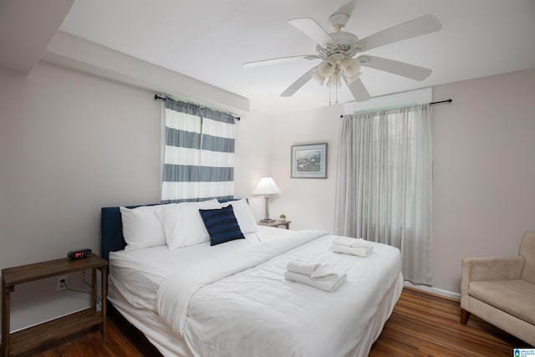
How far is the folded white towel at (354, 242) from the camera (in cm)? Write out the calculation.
Endpoints: (332, 240), (371, 244)
True size ≈ 36.3 cm
Apparent size = sqrt((371 - 332)^2 + (244 - 240)^2) = 39 px
Focal length ≈ 250 px
Depth = focal length * true size / apparent size = 250 * 36.3 / 39 = 232.7 cm
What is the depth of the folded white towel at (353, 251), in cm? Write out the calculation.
Endpoints: (330, 250), (371, 252)
True size ≈ 36.1 cm
Apparent size = sqrt((371 - 330)^2 + (252 - 250)^2) = 41 px
Depth = focal length * true size / apparent size = 250 * 36.1 / 41 = 220.1 cm
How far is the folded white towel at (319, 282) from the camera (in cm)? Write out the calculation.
Endpoints: (284, 277), (346, 280)
True size ≈ 38.2 cm
Apparent size = sqrt((346 - 284)^2 + (280 - 277)^2) = 62 px
Depth = focal length * true size / apparent size = 250 * 38.2 / 62 = 154.0 cm
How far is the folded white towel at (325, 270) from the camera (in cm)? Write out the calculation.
Endpoints: (309, 276), (340, 273)
True size ≈ 19.6 cm
Apparent size = sqrt((340 - 309)^2 + (276 - 273)^2) = 31 px
Depth = focal length * true size / apparent size = 250 * 19.6 / 31 = 158.1 cm
